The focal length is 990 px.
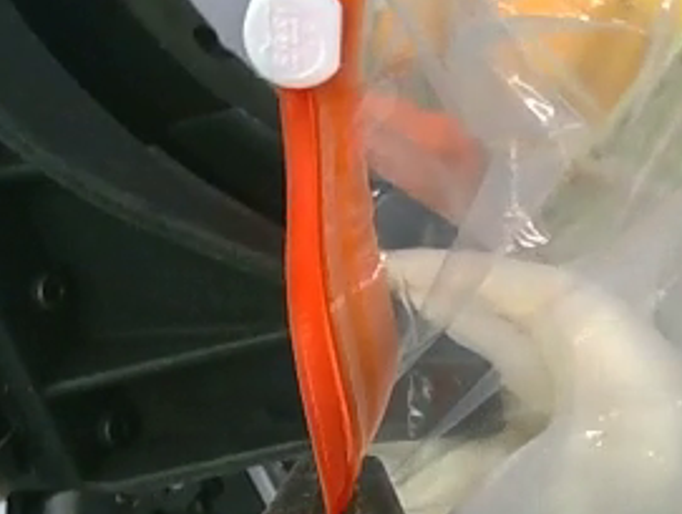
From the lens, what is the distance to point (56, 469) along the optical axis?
18.0 cm

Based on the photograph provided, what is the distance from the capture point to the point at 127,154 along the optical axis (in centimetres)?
16.0

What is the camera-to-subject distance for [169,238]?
0.518 ft

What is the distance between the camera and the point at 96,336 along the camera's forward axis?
6.97 inches

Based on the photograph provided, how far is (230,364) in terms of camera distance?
174 mm

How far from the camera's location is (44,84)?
0.516 ft

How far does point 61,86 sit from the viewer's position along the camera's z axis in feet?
0.524

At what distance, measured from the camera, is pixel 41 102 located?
155 mm

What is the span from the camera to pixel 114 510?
0.463 metres
